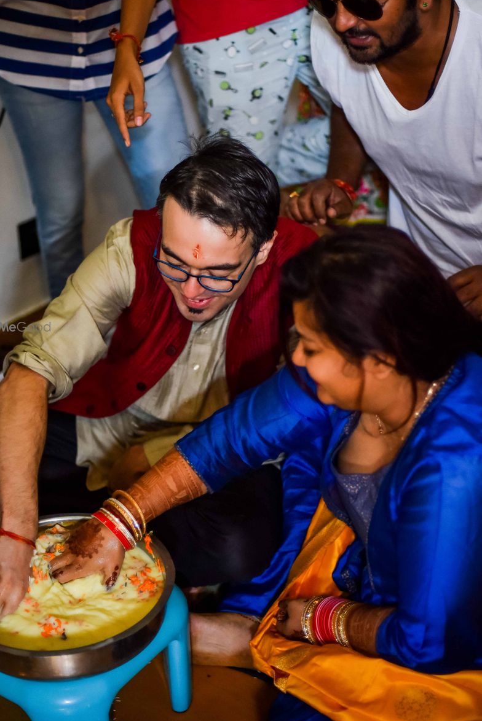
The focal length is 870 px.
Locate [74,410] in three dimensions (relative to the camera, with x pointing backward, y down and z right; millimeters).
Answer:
(-2248, 128, -428)

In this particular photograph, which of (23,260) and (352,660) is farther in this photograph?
(23,260)

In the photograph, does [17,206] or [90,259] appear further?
[17,206]

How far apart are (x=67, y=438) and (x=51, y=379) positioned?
0.50m

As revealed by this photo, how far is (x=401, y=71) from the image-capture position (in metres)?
2.22

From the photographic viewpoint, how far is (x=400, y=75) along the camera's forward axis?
88.2 inches

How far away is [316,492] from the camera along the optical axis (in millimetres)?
2096

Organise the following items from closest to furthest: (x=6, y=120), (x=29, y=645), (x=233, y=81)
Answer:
(x=29, y=645)
(x=233, y=81)
(x=6, y=120)

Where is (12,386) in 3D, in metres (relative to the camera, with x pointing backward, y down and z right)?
(-1.88, 0.06, -0.49)

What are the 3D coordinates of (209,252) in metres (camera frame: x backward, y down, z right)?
(-1.83, -0.23, -0.07)

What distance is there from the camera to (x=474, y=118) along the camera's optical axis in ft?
7.14

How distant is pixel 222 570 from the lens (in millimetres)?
2047

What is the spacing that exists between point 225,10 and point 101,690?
1796 millimetres

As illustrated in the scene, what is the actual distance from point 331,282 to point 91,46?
159 cm

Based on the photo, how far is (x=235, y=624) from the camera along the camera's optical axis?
206 cm

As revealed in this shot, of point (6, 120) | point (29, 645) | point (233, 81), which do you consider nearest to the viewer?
point (29, 645)

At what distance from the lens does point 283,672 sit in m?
1.79

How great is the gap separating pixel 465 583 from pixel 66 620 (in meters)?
0.75

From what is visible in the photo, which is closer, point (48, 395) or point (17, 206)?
point (48, 395)

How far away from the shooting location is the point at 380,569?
172cm

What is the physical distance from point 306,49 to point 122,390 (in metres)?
1.17

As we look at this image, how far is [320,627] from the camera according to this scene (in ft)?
5.69

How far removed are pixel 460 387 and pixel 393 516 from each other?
268mm
